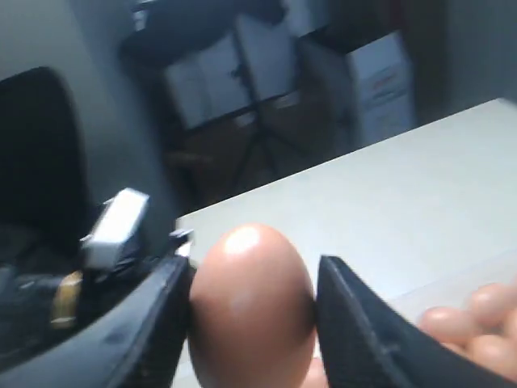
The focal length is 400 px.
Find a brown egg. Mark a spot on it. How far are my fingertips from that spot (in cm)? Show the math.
Where the fingertips would meet: pixel (255, 283), depth ≈ 12.0 cm
Brown egg: pixel (271, 318), depth ≈ 8.2 cm
Ahead = object depth − fingertip depth = 8.2 − 12.0 = -3.8 cm
Right of the fingertips ≈ 0.4 cm
Down from the fingertips ≈ -0.3 cm
Distance = √(ahead² + right² + down²) = √((-3.8)² + 0.4² + (-0.3)²) = 3.8 cm
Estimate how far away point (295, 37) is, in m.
1.832
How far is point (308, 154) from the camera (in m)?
2.083
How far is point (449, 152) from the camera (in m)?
0.759
